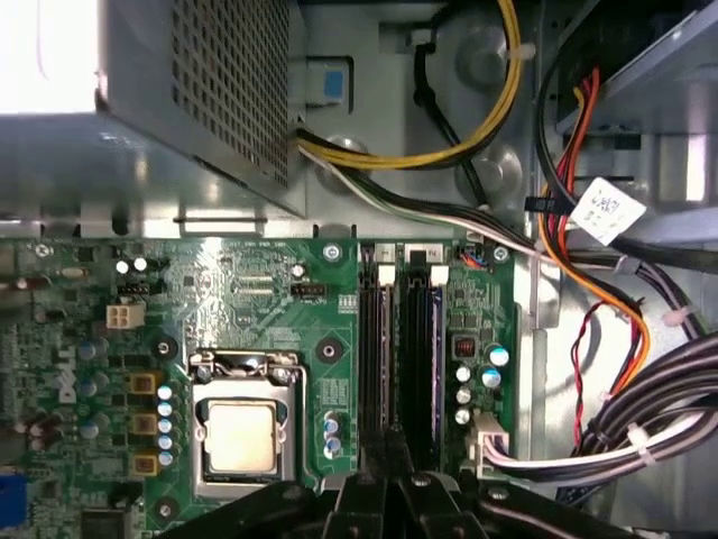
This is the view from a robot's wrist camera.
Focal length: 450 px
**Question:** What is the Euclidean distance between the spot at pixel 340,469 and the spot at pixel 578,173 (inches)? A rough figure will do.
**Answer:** 7in

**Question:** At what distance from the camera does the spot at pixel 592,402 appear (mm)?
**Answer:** 202mm

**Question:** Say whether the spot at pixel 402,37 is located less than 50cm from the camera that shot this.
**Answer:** yes

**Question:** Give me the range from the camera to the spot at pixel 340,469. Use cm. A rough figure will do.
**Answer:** 20cm

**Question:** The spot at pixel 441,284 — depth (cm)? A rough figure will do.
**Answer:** 18cm

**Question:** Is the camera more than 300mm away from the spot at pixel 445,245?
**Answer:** no

